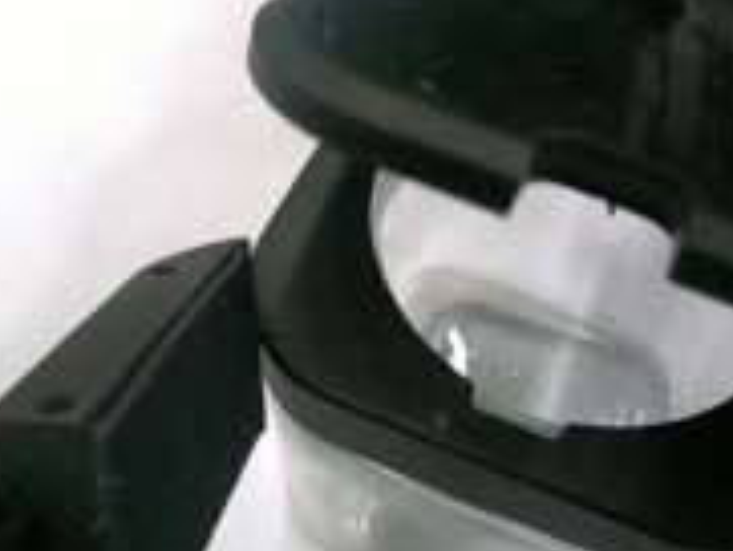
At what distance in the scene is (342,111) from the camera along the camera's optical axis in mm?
91

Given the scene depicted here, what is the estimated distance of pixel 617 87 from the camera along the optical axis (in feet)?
0.33

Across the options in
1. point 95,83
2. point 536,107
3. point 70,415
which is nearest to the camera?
point 70,415

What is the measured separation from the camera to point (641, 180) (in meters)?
0.09

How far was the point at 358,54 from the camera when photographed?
95mm

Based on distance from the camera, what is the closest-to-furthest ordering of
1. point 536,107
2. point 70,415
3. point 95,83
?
point 70,415 → point 536,107 → point 95,83

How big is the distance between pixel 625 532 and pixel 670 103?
0.160ft

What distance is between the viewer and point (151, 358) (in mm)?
78

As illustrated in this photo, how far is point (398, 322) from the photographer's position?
0.10m

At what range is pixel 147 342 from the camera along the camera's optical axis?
0.08 meters

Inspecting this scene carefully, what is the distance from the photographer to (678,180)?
0.09 m

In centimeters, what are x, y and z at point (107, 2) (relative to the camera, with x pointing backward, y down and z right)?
(-24.5, -7.2, -6.7)

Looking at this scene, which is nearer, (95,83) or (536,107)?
(536,107)

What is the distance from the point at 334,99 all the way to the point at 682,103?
0.134ft

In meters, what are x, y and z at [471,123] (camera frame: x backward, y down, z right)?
(-0.088, -0.015, 0.011)

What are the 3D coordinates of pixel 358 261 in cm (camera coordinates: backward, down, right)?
(-10.7, -0.2, -0.1)

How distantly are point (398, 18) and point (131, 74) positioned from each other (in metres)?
0.14

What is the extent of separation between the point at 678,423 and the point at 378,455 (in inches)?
1.38

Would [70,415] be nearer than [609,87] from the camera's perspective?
Yes

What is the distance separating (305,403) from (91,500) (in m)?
0.03

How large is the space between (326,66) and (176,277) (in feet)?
0.09

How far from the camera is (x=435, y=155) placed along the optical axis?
88 millimetres
